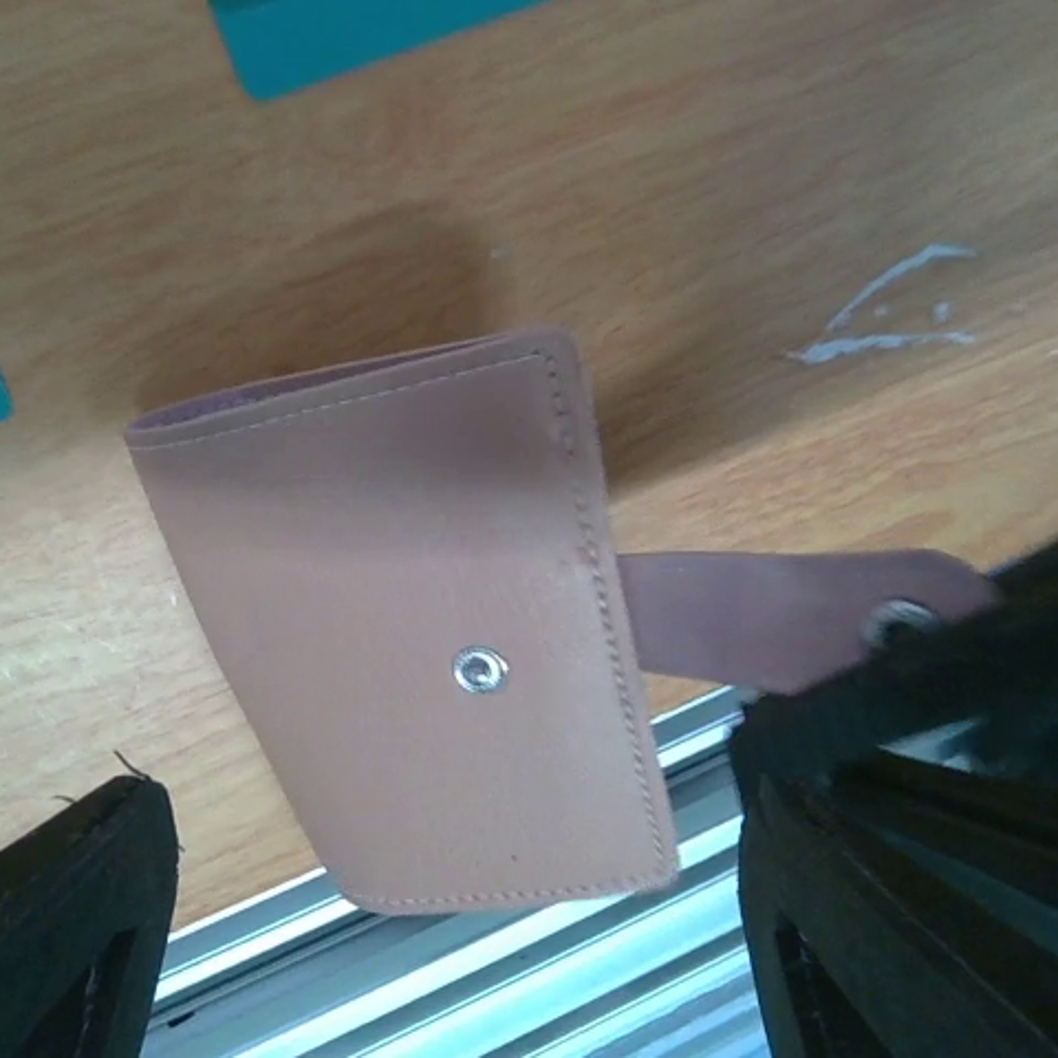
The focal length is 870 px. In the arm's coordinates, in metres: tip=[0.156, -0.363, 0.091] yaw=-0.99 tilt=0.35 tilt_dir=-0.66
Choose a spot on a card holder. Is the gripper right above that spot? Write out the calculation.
Card holder: pixel (386, 527)
Spot straight below the gripper: (357, 631)
Error right in the picture ≈ 0.005 m
Error up in the picture ≈ 0.018 m
Picture right, in the arm's axes = (cos(yaw), sin(yaw)) = (cos(-0.99), sin(-0.99)) = (0.549, -0.836)
Picture up, in the arm's axes = (-sin(yaw), cos(yaw)) = (0.836, 0.549)
Move = error right × picture right + error up × picture up = 0.005 × (0.549, -0.836) + 0.018 × (0.836, 0.549) = (0.018, 0.006) m
Goal = tip + move = (0.156, -0.363) + (0.018, 0.006) = (0.174, -0.357) m
Length of the move = √(0.018² + 0.006²) = 0.019 m
Lined up (within 0.02 m)? 0.019 < 0.02, so yes
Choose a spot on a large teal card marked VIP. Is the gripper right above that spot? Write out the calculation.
Large teal card marked VIP: pixel (289, 45)
Spot straight below the gripper: (357, 631)
Error right in the picture ≈ -0.001 m
Error up in the picture ≈ 0.089 m
Picture right, in the arm's axes = (cos(yaw), sin(yaw)) = (cos(-0.99), sin(-0.99)) = (0.549, -0.836)
Picture up, in the arm's axes = (-sin(yaw), cos(yaw)) = (0.836, 0.549)
Move = error right × picture right + error up × picture up = -0.001 × (0.549, -0.836) + 0.089 × (0.836, 0.549) = (0.074, 0.050) m
Goal = tip + move = (0.156, -0.363) + (0.074, 0.050) = (0.230, -0.313) m
Length of the move = √(0.074² + 0.050²) = 0.089 m
Lined up (within 0.02 m)? 0.089 ≥ 0.02, so no
